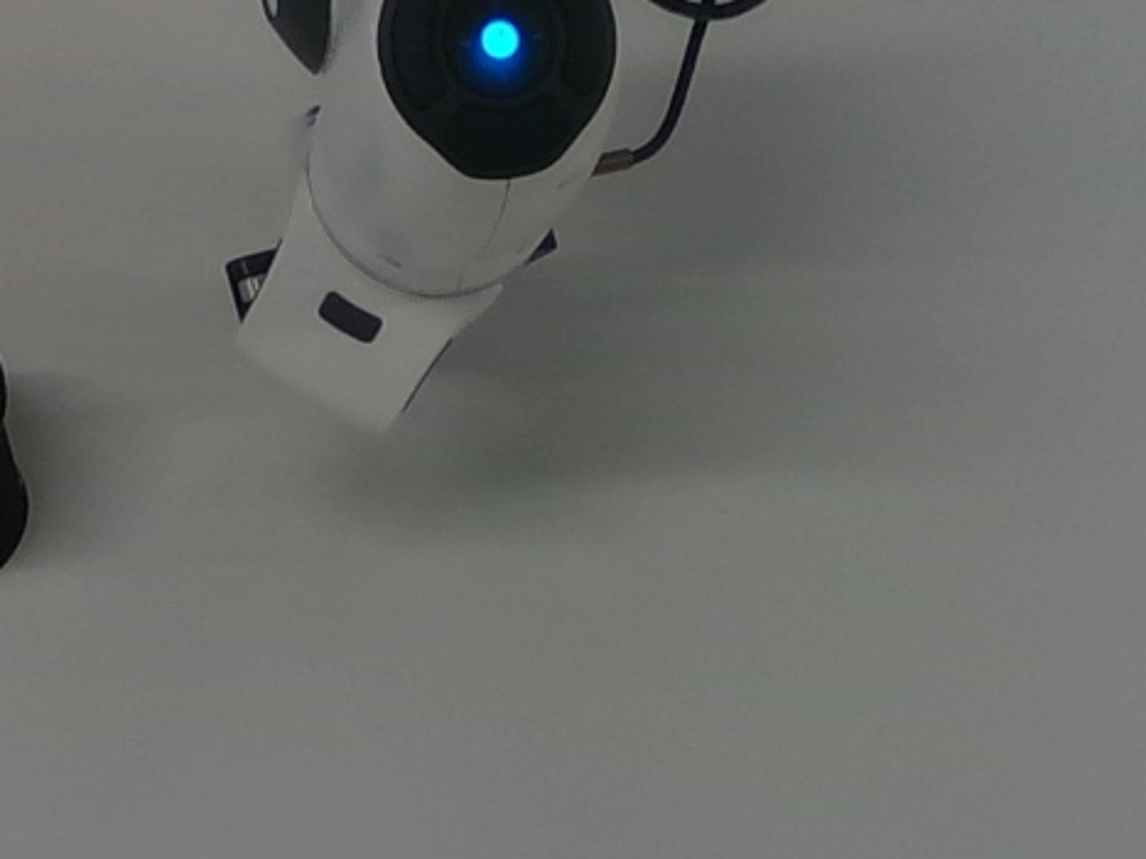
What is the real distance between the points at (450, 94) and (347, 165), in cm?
5.5
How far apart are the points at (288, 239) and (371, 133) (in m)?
0.123
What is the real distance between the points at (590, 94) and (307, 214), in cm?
15.0
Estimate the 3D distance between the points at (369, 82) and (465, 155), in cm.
3.4
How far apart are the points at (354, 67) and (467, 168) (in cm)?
4.3
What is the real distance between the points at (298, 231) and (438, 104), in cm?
14.1
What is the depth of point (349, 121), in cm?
63.8
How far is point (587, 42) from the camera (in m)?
0.622
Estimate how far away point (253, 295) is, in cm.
75.1
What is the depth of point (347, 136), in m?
0.643
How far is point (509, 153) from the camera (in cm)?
62.1
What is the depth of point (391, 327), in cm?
74.9
